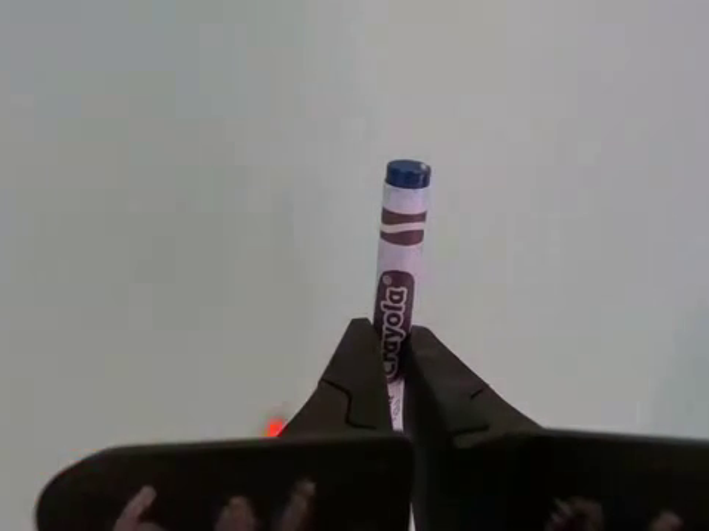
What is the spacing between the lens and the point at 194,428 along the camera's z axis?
0.610ft

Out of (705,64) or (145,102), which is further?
(705,64)

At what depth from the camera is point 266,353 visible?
185 millimetres

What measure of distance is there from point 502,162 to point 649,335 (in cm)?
10.4

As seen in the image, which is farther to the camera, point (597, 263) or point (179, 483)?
point (597, 263)

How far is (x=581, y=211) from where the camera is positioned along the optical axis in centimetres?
19.5

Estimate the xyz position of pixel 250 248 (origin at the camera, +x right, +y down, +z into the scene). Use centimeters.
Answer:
(-3.9, -0.6, 17.8)

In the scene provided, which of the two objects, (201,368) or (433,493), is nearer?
(433,493)

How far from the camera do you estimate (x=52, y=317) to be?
6.72 inches

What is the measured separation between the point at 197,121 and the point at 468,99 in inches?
3.96

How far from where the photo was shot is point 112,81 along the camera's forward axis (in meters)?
0.161

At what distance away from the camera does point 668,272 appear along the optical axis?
8.11 inches

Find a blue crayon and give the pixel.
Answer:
(396, 266)

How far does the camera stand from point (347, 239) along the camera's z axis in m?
0.183

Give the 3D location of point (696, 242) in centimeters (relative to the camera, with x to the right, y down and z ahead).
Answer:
(14.7, -1.0, 20.5)

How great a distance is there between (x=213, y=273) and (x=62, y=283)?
54mm

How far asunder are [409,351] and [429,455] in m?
0.020

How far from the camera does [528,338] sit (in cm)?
20.1
